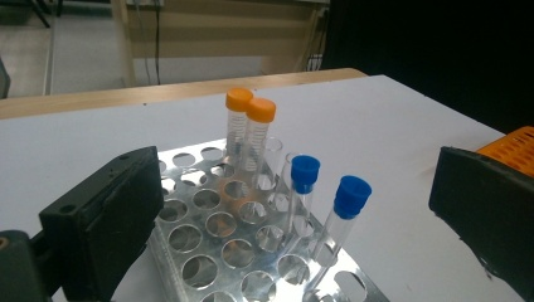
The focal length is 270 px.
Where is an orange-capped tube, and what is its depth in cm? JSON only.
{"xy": [239, 96], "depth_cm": 20.7}
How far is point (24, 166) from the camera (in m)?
0.282
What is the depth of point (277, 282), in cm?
15.0
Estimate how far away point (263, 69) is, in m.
2.442
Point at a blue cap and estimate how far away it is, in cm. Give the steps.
Location: (353, 193)
Edge pixels: (340, 217), (359, 179)
Apparent span = sqrt((359 - 340)**2 + (217 - 179)**2) = 42 px
Real span ~ 2.3 cm
Distance from the camera = focal length * real span / apparent span = 270 * 2.3 / 42 = 14.8 cm
